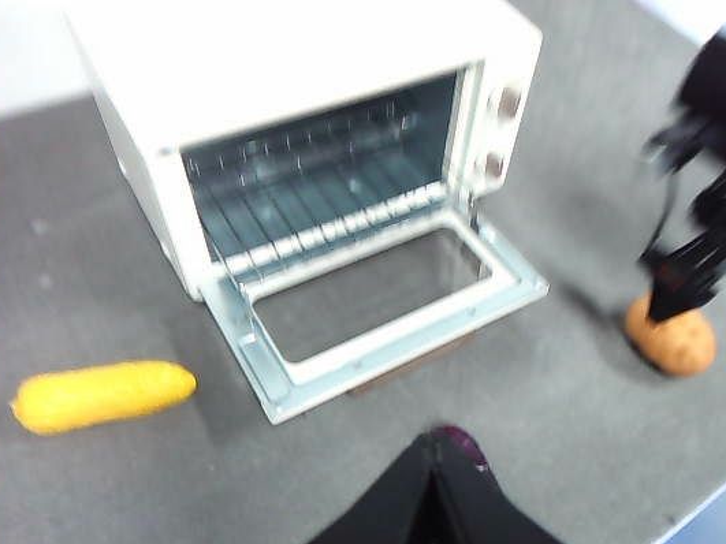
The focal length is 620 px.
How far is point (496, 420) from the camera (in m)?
0.568
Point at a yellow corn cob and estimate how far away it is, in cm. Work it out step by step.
Location: (58, 402)
Endpoints: (98, 366), (109, 420)
Apparent span = sqrt((109 - 98)**2 + (420 - 366)**2) = 55 px
Actual span ~ 4.5 cm
Depth = focal length * actual span / apparent span = 620 * 4.5 / 55 = 50.7 cm
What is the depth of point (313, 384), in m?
0.510
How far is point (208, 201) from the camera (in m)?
0.608
